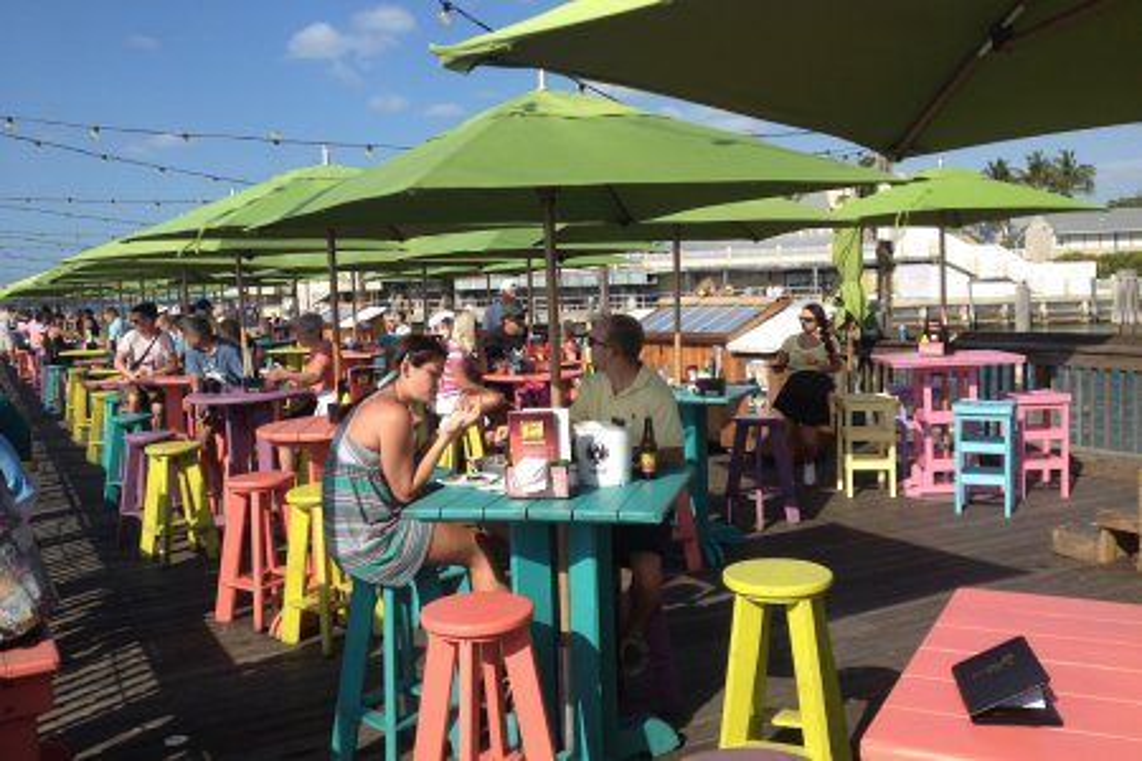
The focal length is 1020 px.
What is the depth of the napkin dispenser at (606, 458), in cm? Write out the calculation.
Edge pixels: (602, 421), (602, 487)
Physical span: about 21.9 cm
Span in pixels = 487 - 421 = 66 px
Distance = focal length * physical span / span in pixels = 1020 * 21.9 / 66 = 338.5 cm
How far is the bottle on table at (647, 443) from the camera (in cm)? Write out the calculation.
Edge pixels: (648, 416), (648, 478)
Physical span: about 21.0 cm
Span in pixels = 478 - 416 = 62 px
Distance = focal length * physical span / span in pixels = 1020 * 21.0 / 62 = 345.5 cm
